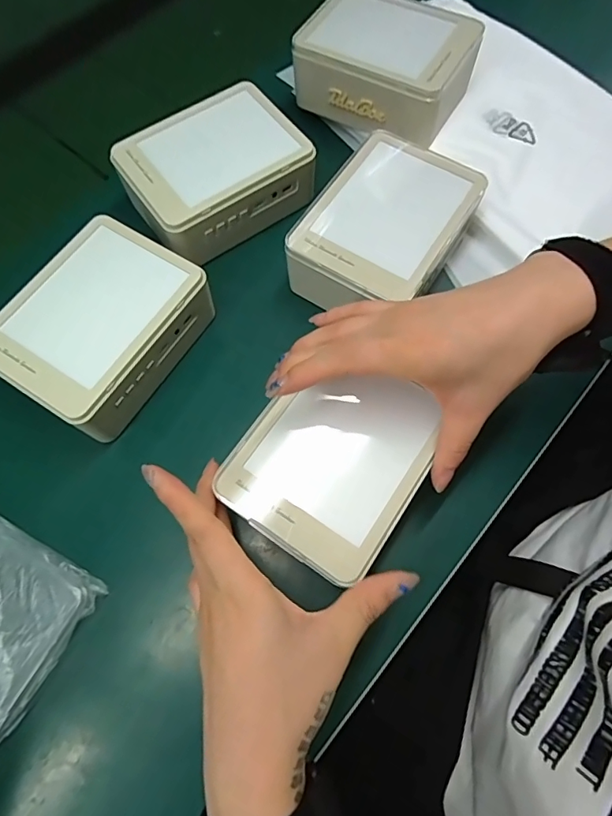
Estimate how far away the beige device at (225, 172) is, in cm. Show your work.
Edge pixels: (141, 217), (297, 128)
Actual size: about 15.2 cm
Size in pixels = sqrt((297 - 141)^2 + (217 - 128)^2) = 180 px
Focal length: about 480 px
Depth = focal length * actual size / size in pixels = 480 * 15.2 / 180 = 40.5 cm
